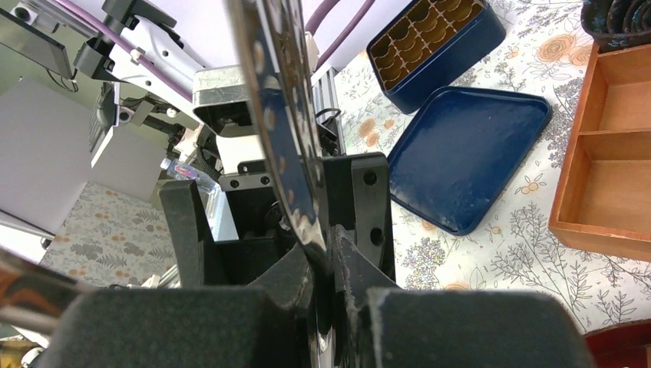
camera depth of the surface at (550, 80) ... 15.1 in
the surface at (489, 27) depth ... 17.6 in
camera-nearest of the surface at (21, 225) and the surface at (606, 145) ... the surface at (606, 145)
the surface at (64, 188)–the surface at (550, 80) distance ... 97.3 in
estimated 3D distance, the surface at (21, 225) to the surface at (623, 96) ... 95.8 in
the surface at (623, 96) camera distance ... 12.4 in
the surface at (64, 188) depth estimate ... 78.6 in
camera range to the surface at (170, 185) ... 7.7 in
